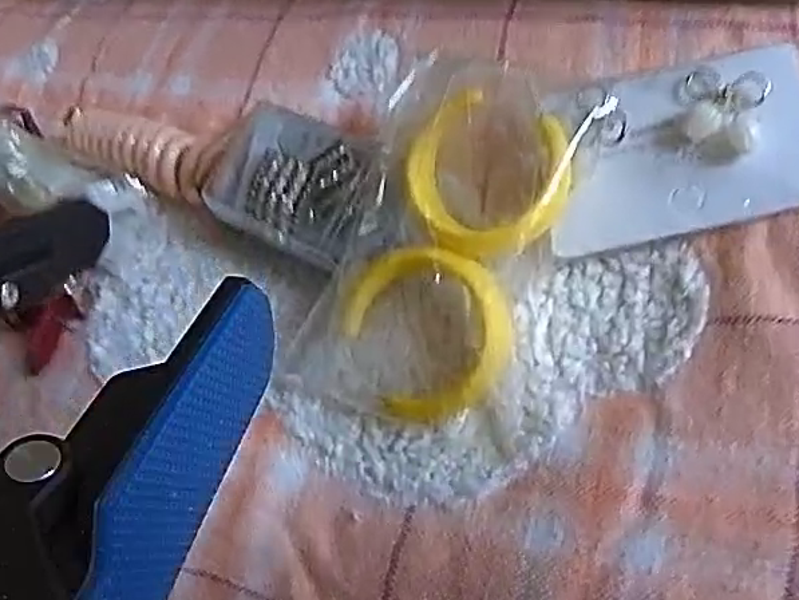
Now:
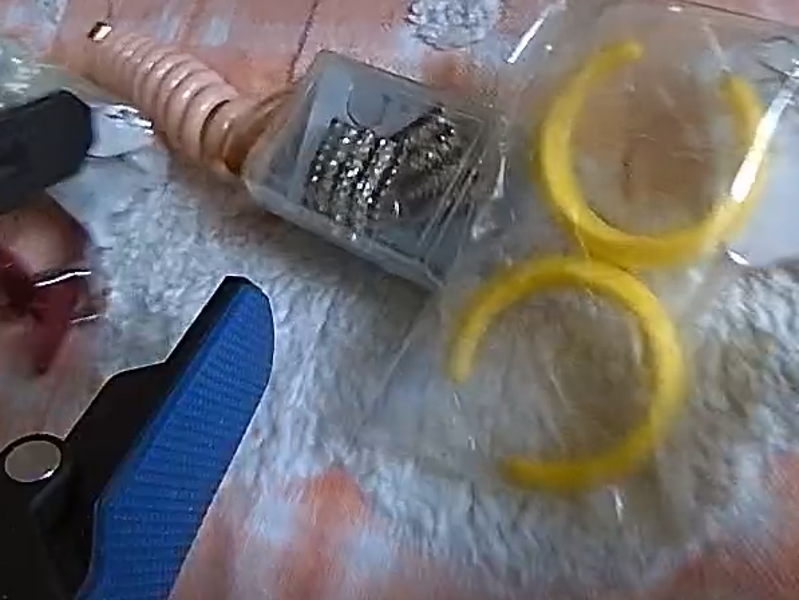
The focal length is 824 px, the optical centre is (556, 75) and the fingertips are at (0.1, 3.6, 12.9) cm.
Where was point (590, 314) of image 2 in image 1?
[443, 289]
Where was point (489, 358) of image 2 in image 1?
[374, 323]
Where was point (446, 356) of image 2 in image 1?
[341, 320]
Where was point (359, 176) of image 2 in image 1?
[283, 191]
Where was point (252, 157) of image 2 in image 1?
[210, 180]
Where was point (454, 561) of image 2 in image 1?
[347, 475]
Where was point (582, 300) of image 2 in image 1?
[437, 279]
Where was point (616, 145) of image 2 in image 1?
[472, 166]
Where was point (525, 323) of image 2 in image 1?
[401, 297]
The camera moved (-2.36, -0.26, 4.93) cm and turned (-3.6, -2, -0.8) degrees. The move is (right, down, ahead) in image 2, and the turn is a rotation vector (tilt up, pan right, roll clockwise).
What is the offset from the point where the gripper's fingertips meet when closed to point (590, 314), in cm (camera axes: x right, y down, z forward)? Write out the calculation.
Match in image 1: (443, 289)
Lens distortion: small
Corrected for the turn = (443, 289) rotated by (3.6, 2, 0.8) degrees = (471, 232)
Disparity in x = 471 − 590 = -119 px
Pixels from centre = 471 − 556 = -85 px
Depth = (focal length × move right − pixels from centre × move ahead) ÷ disparity = (824 × (-2.36) − (-85) × 4.93) ÷ (-119) = (-1944.64 − (-419.05)) ÷ (-119) = -1525.59 ÷ (-119) = 12.8 cm
Right of the camera = (x − centre x) × depth ÷ focal length = (590 − 556) × 12.8 ÷ 824 = 0.5 cm
Down from the camera = (y − centre y) × depth ÷ focal length = (314 − 75) × 12.8 ÷ 824 = 3.7 cm
From the fingertips = (right, down, depth) − fingertips = (0.5, 3.7, 12.8) − (0.1, 3.6, 12.9) = (0.4, 0.1, -0.1) cm
If I closed now, would that point be between the fingertips? yes
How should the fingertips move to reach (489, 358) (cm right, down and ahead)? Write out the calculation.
Match in image 1: (374, 323)
Lens distortion: small
Corrected for the turn = (374, 323) rotated by (3.6, 2, 0.8) degrees = (404, 264)
Disparity in y = 264 − 358 = -94 px
Pixels from centre = 264 − 75 = 189 px
Depth = (focal length × move down − pixels from centre × move ahead) ÷ disparity = (824 × (-0.26) − 189 × 4.93) ÷ (-94) = (-214.24 − 931.77) ÷ (-94) = -1146.01 ÷ (-94) = 12.2 cm
Right of the camera ≈ -1.0 cm
Down from the camera ≈ 4.4 cm
From the fingertips = (right, down, depth) − fingertips = (-1.0, 4.4, 12.2) − (0.1, 3.6, 12.9) = (-1.1, 0.8, -0.7) cm
If I closed now, would that point be between the fingertips? yes
